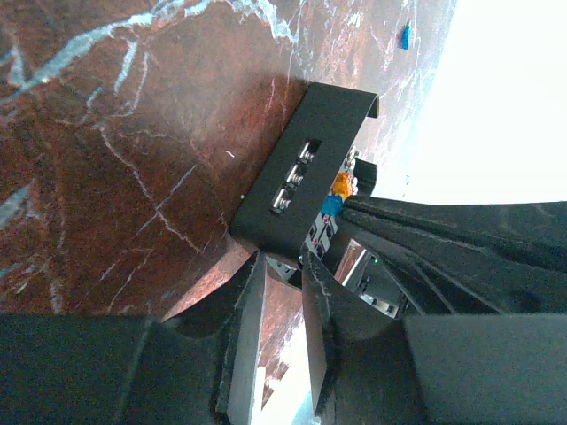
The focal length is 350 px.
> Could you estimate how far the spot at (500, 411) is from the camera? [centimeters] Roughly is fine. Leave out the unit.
3
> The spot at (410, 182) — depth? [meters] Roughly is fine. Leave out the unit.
0.75
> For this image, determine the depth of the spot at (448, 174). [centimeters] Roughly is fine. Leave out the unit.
70
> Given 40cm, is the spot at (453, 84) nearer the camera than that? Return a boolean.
false
